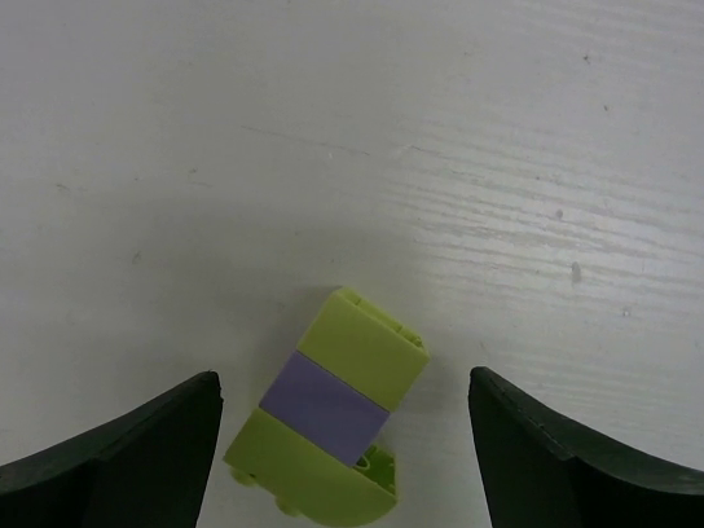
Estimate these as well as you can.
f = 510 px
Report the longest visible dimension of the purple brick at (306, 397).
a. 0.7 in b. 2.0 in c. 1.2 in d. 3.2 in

c

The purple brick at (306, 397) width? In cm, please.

1.9 cm

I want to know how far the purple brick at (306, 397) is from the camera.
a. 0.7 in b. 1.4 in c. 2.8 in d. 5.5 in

d

